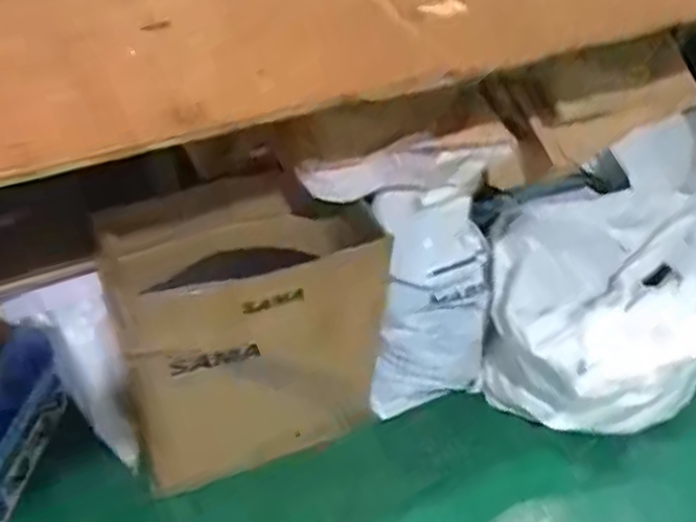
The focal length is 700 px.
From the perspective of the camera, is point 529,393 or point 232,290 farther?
point 529,393

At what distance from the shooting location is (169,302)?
44.89 inches

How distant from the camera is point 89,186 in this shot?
1.227 meters

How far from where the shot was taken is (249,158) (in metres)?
1.326

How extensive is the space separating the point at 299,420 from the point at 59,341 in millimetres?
517

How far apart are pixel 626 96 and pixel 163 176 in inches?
43.12

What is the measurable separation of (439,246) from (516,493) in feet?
1.922

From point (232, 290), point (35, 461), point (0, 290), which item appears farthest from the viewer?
point (35, 461)

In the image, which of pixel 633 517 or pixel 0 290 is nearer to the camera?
pixel 0 290

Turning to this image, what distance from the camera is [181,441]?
1377 millimetres

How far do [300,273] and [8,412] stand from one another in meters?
0.667

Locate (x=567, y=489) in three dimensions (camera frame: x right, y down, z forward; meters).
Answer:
(0.495, 0.514, 1.586)

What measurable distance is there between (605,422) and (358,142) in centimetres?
85.2

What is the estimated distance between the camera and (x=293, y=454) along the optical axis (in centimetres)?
154.1

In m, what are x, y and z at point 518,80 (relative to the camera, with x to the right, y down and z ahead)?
(0.363, -0.382, 1.495)

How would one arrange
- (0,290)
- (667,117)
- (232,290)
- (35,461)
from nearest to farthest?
(232,290) → (0,290) → (35,461) → (667,117)

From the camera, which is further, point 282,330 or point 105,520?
point 105,520

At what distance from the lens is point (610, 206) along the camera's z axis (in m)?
1.748

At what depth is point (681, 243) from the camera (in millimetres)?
1631

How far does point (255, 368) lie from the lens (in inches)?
50.07

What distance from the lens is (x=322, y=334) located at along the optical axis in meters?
1.269

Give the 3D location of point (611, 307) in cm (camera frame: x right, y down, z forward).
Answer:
(54.4, 9.6, 145.2)

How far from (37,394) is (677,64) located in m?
1.590
